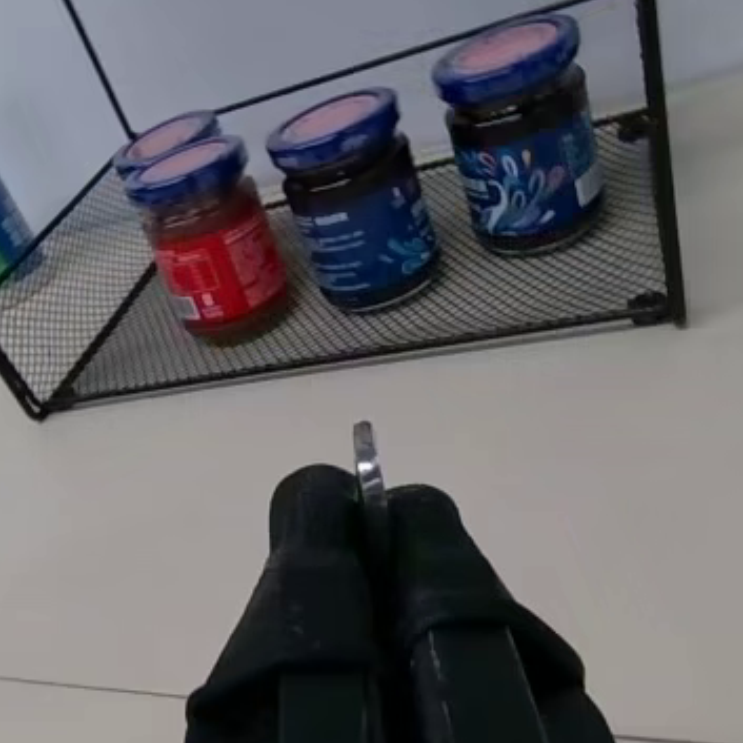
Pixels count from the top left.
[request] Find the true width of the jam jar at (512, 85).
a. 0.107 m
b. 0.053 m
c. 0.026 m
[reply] b
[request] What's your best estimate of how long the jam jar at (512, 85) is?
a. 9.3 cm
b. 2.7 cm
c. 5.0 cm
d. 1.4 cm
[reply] a
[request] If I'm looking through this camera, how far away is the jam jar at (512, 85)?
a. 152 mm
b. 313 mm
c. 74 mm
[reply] b
